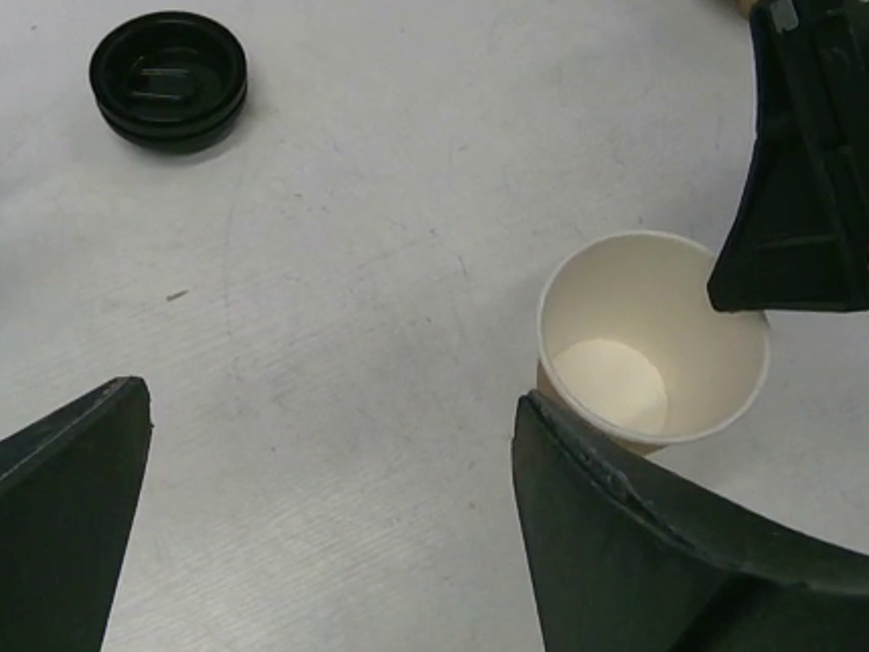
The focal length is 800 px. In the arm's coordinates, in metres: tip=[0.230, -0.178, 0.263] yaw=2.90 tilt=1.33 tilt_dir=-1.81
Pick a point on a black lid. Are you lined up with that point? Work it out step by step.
Black lid: pixel (167, 73)
Where the gripper would land if lowered straight down: (364, 577)
Error right in the picture ~ -0.119 m
Error up in the picture ~ 0.284 m
Picture right, in the arm's axes = (cos(yaw), sin(yaw)) = (cos(2.90), sin(2.90)) = (-0.971, 0.239)
Picture up, in the arm's axes = (-sin(yaw), cos(yaw)) = (-0.239, -0.971)
Move = error right * picture right + error up * picture up = -0.119 * (-0.971, 0.239) + 0.284 * (-0.239, -0.971) = (0.048, -0.304) m
New position = tip + move = (0.230, -0.178) + (0.048, -0.304) = (0.278, -0.482) m
Length of the move = sqrt(0.048**2 + (-0.304)**2) = 0.308 m
Lined up (within 0.02 m)? 0.308 >= 0.02, so no
